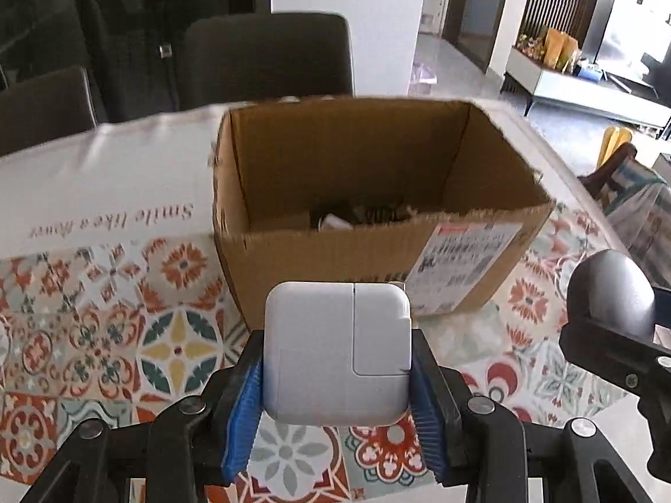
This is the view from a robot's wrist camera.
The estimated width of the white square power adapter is 43 millimetres.
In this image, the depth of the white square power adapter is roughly 100 millimetres.
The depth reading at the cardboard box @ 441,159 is 359 millimetres.
